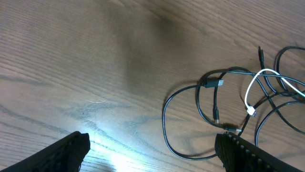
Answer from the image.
Question: How far away along the pointing direction is the white plug at [251, 112] from the gripper fingertips? Tell me briefly.
Answer: Roughly 202 mm.

Question: How much further along its pointing direction must the tool tip go to reach the level of the black USB plug at [215, 83]? Tell me briefly.
Answer: Around 217 mm to go.

Question: side-to-side offset of the white plug at [251, 112] from fingertips
Tell me briefly.
Answer: Roughly 212 mm to the right.

Question: In which lateral direction, left or right, does the black USB plug at [215, 83] sit relative to the gripper? Tell me briefly.
Answer: Right.

